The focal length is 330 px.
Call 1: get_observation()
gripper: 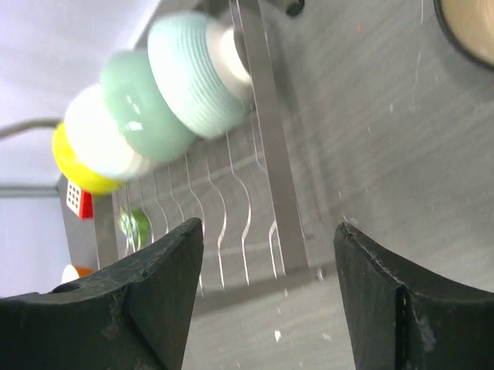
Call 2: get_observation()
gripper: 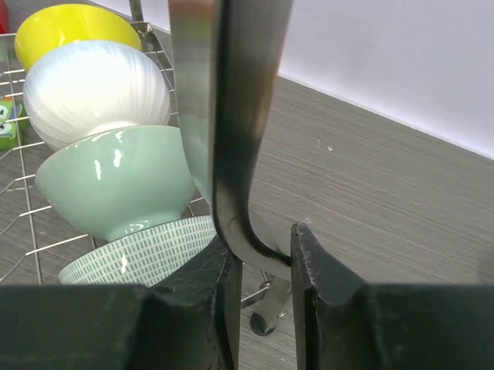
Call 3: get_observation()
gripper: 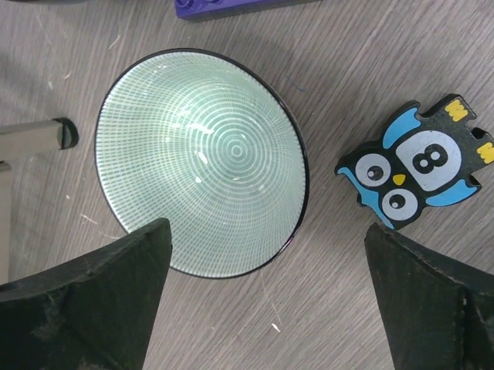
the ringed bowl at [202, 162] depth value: 203 millimeters
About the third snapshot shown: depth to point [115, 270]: 99 millimeters
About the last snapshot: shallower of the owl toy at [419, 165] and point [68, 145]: the owl toy at [419, 165]
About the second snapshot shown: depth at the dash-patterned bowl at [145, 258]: 197 millimeters
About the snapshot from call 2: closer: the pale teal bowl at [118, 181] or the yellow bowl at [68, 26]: the pale teal bowl
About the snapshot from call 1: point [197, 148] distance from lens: 456 millimeters
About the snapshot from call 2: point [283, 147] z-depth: 430 millimeters
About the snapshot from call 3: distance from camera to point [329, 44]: 173 millimeters
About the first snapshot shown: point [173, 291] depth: 109 millimeters
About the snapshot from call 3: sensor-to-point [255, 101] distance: 172 millimeters
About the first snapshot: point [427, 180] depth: 243 millimeters
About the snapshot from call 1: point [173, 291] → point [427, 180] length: 212 millimeters
